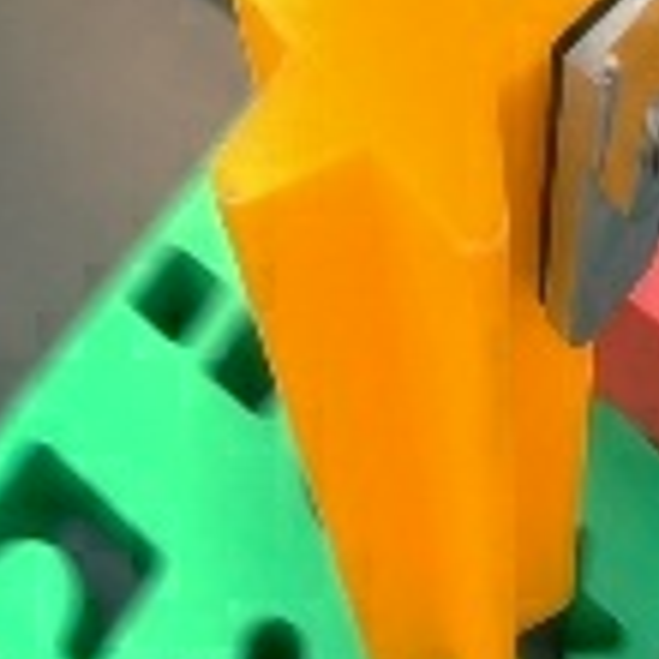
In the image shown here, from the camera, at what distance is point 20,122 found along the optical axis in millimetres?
473

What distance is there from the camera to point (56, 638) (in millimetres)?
319

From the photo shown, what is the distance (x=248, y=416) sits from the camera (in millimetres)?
348

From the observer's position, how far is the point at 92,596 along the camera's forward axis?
371mm

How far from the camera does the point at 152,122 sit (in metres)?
0.470

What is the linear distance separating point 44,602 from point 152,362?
0.246ft

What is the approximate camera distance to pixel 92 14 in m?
0.500

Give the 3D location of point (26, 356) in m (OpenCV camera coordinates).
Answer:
(-0.128, 0.009, 0.421)

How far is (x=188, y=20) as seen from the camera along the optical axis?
49.6cm

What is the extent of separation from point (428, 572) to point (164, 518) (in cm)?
17.0

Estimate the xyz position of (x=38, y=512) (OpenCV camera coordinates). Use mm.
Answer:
(-109, 52, 369)

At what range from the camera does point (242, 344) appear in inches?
14.72

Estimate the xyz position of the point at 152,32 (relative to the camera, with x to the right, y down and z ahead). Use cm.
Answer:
(-8.8, -11.3, 49.4)

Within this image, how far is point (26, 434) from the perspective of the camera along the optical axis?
0.350 metres
